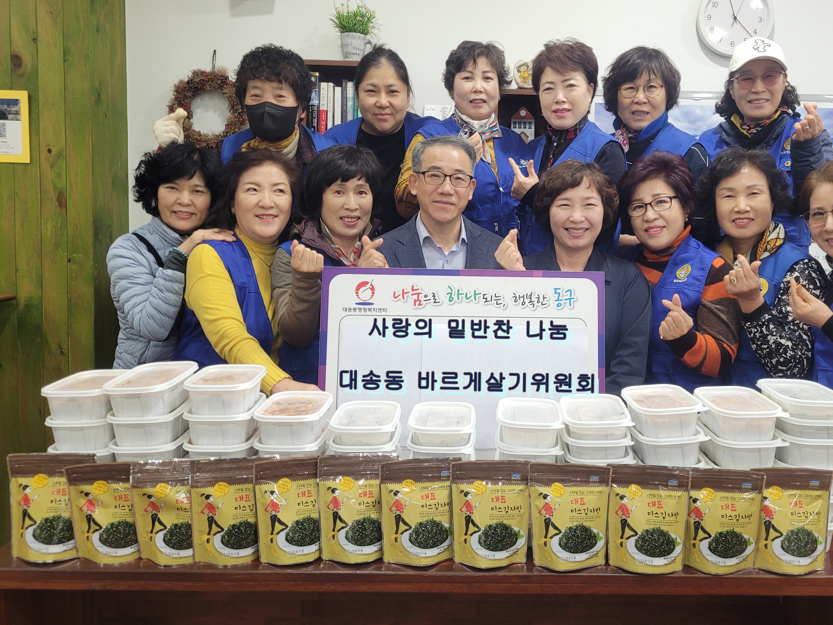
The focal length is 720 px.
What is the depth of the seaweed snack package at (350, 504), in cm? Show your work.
Opposite edges: (358, 455), (358, 562)
Physical size ~ 19.3 cm
Apparent size = 562 - 455 = 107 px
Depth = focal length * physical size / apparent size = 720 * 19.3 / 107 = 129.9 cm
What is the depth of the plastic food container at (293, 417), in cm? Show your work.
Opposite edges: (253, 416), (329, 416)
Physical size ~ 15.8 cm
Apparent size = 329 - 253 = 76 px
Depth = focal length * physical size / apparent size = 720 * 15.8 / 76 = 149.7 cm
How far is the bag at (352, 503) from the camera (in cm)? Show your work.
Opposite edges: (357, 455), (356, 563)
Physical size ~ 19.3 cm
Apparent size = sqrt((357 - 356)**2 + (563 - 455)**2) = 108 px
Depth = focal length * physical size / apparent size = 720 * 19.3 / 108 = 128.7 cm
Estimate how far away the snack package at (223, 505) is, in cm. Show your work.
Opposite edges: (228, 458), (228, 565)
Physical size ~ 20.2 cm
Apparent size = 565 - 458 = 107 px
Depth = focal length * physical size / apparent size = 720 * 20.2 / 107 = 135.9 cm
